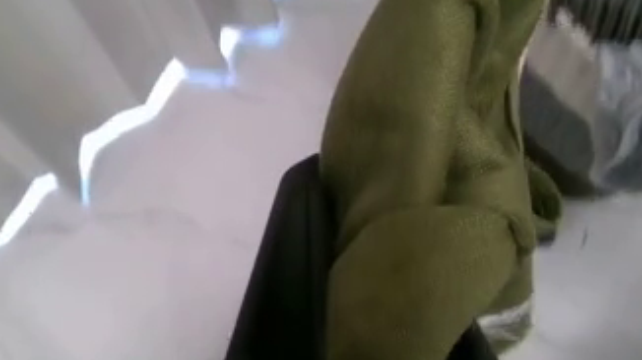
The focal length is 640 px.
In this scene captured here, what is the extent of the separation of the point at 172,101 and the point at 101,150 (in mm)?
193

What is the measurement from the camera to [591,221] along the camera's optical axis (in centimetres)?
117.3

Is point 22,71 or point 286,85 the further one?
point 286,85

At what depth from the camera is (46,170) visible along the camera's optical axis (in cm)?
128.7

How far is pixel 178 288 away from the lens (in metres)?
1.218

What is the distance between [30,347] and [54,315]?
0.238 ft

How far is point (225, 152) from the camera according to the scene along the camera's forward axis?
4.447ft

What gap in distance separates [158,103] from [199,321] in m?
0.530

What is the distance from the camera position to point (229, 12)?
1.415 metres

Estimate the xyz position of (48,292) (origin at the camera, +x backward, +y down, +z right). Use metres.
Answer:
(-1.253, 0.227, -0.550)

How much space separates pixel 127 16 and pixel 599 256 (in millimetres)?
987

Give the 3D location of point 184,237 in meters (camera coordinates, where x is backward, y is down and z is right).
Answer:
(-1.271, 0.115, -0.275)

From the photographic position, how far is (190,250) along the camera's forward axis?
1254 millimetres

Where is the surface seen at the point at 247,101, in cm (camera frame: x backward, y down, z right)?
(-141.3, -17.3, -16.4)

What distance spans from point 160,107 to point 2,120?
1.183ft

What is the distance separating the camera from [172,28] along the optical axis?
52.51 inches

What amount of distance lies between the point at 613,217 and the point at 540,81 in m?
0.373

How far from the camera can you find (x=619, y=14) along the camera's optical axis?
1.203 meters

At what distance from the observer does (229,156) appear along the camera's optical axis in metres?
1.351
